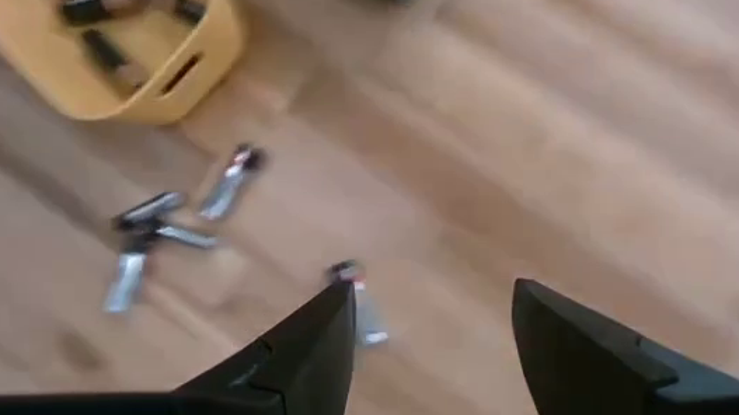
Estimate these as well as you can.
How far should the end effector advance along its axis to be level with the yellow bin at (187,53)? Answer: roughly 14.7 centimetres
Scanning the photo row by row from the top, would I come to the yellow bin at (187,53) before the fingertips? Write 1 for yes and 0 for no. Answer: 1
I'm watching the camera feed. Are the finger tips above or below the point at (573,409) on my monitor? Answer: above
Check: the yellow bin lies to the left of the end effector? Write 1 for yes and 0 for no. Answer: 1
